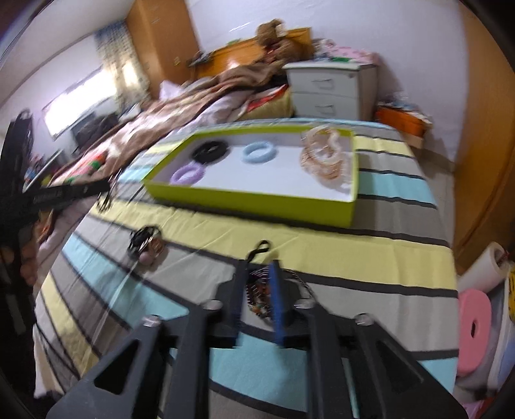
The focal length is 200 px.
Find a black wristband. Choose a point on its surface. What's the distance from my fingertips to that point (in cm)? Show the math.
Where the fingertips would meet: pixel (257, 271), depth ≈ 12.9 cm
Black wristband: pixel (210, 151), depth ≈ 29.2 cm
Ahead = object depth − fingertip depth = 29.2 − 12.9 = 16.3 cm
Right of the fingertips ≈ -7.3 cm
Down from the fingertips ≈ -13.7 cm
Total distance = √(ahead² + right² + down²) = √(16.3² + (-7.3)² + (-13.7)²) = 22.5 cm
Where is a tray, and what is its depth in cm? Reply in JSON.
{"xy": [229, 192], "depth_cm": 18.9}
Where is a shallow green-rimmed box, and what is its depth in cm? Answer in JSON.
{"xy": [265, 204], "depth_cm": 18.3}
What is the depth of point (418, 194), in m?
0.170
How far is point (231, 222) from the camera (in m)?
0.203
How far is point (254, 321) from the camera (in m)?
0.131
